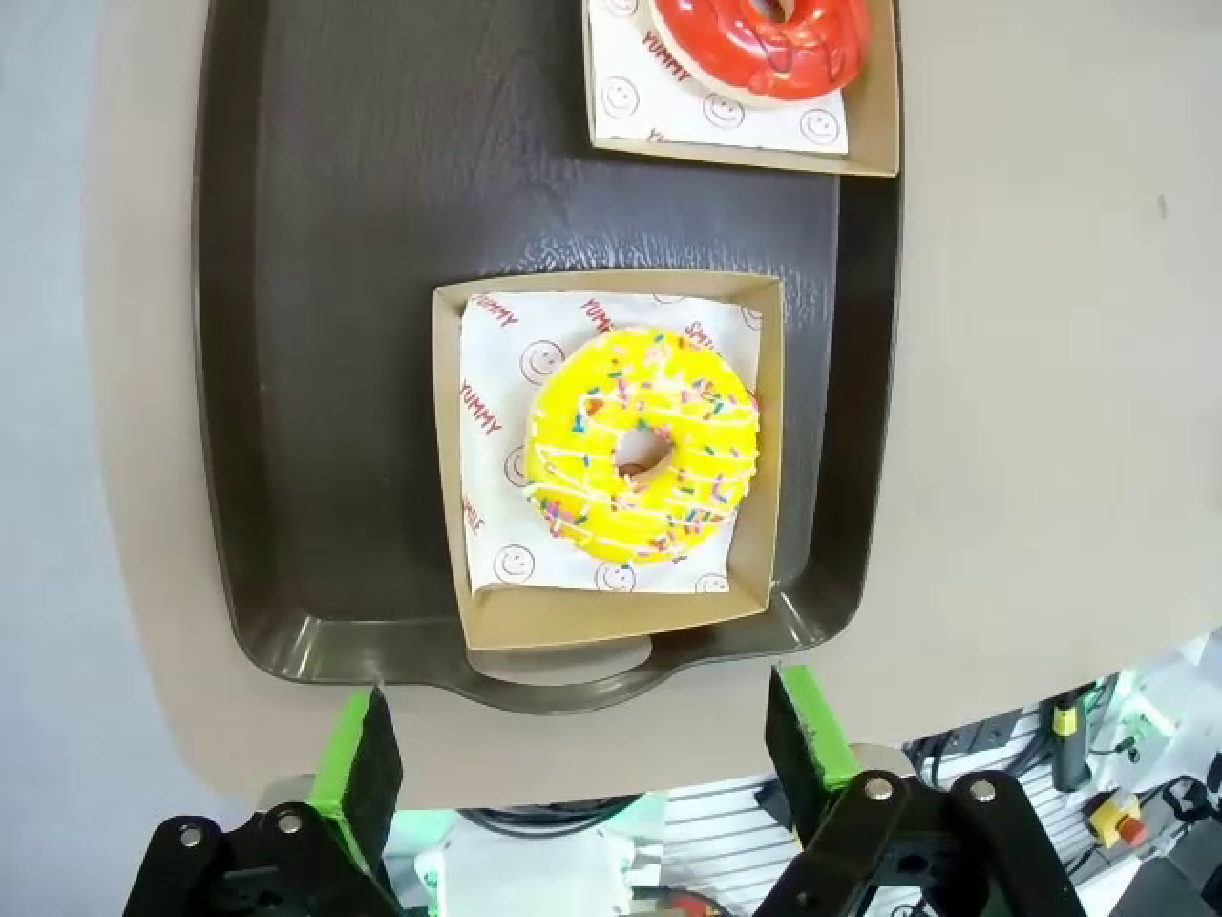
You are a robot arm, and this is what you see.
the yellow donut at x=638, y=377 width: 9.0cm
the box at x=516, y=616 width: 13.8cm
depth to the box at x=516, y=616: 28.6cm
